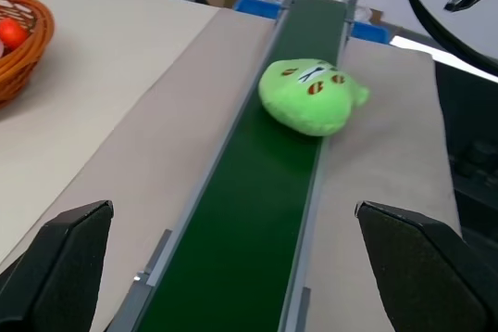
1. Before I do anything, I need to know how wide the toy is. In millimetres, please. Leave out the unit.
89
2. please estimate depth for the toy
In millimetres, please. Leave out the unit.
316
